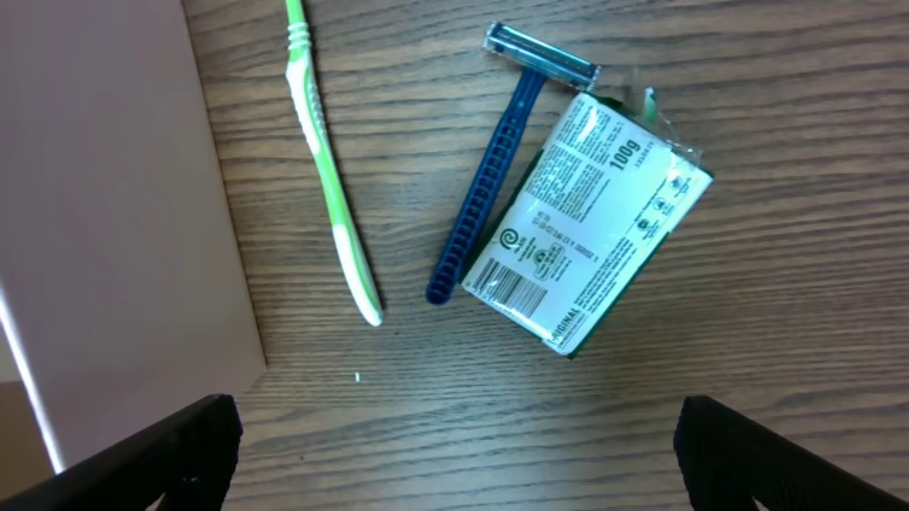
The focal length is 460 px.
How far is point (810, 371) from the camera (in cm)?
19.7
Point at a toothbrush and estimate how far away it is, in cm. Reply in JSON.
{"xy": [301, 73], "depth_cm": 18.6}
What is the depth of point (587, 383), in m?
0.212
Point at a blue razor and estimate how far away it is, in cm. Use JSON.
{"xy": [547, 63], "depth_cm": 16.7}
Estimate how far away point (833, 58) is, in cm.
16.9
